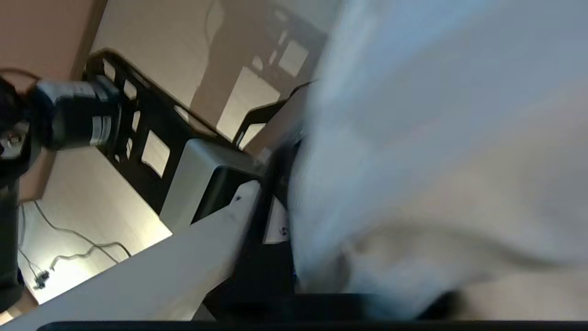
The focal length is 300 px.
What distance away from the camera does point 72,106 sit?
342mm

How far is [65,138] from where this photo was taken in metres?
0.345

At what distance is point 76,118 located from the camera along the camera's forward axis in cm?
34.7

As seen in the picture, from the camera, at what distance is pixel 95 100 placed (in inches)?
14.28
